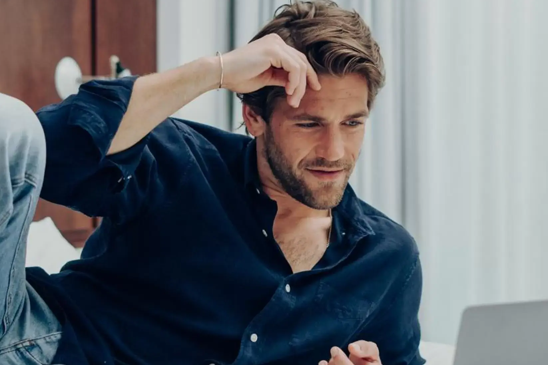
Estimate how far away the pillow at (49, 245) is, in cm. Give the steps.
Endpoints: (49, 217), (49, 274)
True span ≈ 12.6 cm
Span in the image = 274 − 217 = 57 px
Focal length ≈ 990 px
Depth = focal length × true span / span in the image = 990 × 12.6 / 57 = 218.8 cm
